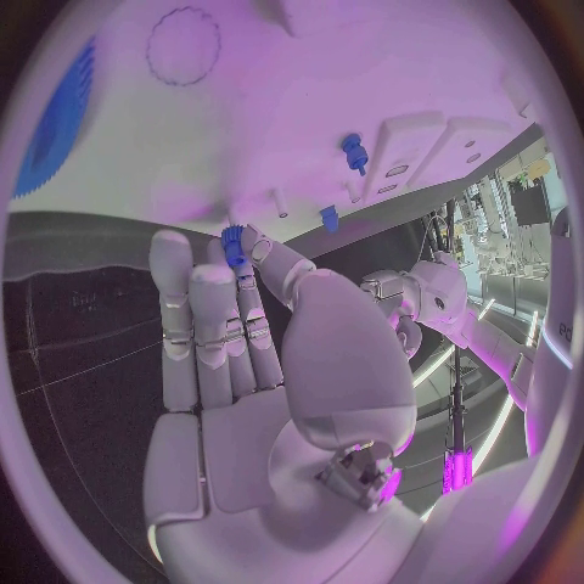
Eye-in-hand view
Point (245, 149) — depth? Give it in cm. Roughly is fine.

~7 centimetres

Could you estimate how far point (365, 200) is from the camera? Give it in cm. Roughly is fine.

~18 centimetres

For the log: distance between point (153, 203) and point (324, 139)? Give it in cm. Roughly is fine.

~10 centimetres

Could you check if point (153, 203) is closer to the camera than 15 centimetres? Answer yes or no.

Yes

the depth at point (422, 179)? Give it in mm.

~145 millimetres

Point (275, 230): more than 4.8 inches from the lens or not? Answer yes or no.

Yes

